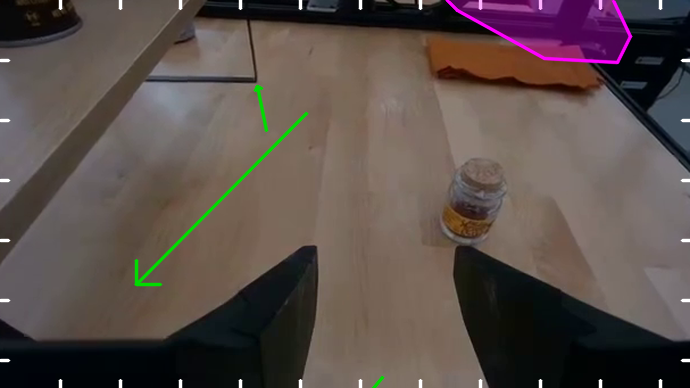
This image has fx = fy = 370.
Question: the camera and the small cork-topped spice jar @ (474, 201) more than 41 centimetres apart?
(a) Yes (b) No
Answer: (b)

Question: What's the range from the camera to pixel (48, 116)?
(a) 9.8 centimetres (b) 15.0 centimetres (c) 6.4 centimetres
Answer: (b)

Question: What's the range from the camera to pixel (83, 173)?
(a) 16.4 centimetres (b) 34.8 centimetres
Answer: (b)

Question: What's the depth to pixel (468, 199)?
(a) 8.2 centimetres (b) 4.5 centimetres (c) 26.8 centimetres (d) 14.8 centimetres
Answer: (c)

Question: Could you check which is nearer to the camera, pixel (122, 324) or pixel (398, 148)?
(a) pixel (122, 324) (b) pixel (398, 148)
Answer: (a)

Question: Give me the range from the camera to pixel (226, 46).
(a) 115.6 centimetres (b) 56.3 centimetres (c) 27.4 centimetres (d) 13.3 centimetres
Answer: (b)

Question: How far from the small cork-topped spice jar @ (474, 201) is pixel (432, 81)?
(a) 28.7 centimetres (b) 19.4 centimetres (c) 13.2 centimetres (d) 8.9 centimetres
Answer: (a)

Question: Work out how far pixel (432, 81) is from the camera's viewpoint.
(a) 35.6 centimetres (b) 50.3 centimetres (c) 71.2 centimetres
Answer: (b)

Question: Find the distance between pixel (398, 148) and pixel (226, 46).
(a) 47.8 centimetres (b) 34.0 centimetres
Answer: (b)

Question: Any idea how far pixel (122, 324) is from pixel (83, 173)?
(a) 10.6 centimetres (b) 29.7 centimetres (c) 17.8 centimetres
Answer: (c)

